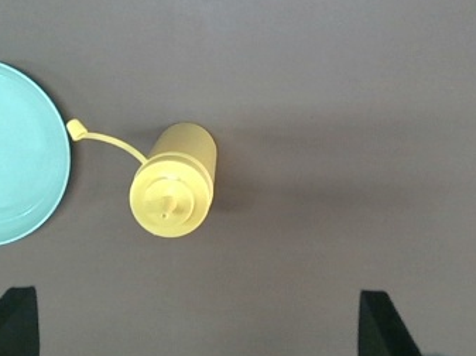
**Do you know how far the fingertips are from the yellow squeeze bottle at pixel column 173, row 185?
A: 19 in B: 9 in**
B: 9 in

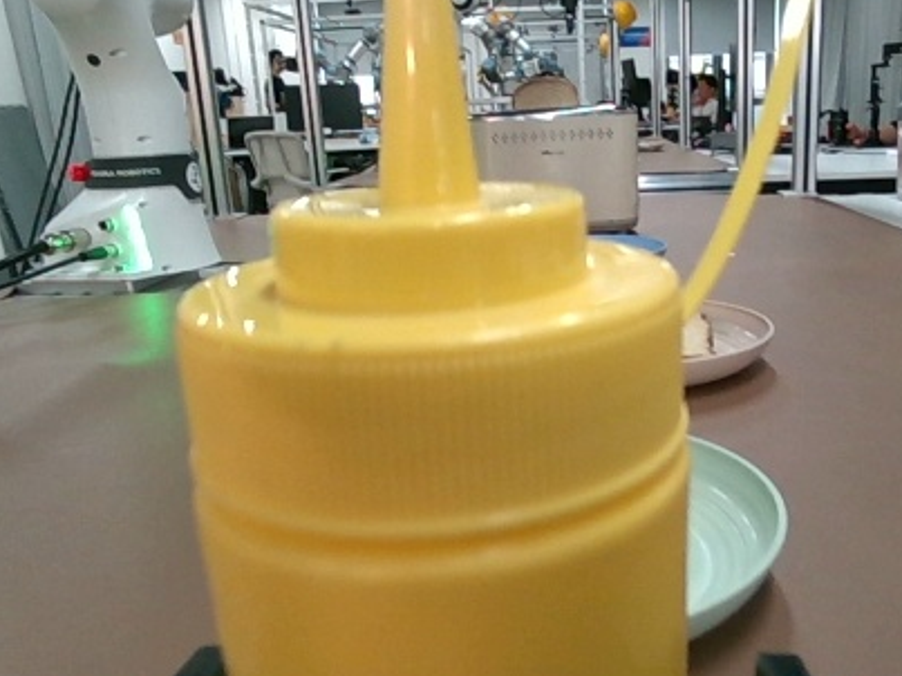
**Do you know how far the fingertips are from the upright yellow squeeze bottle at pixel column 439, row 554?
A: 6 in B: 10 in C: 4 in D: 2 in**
C: 4 in

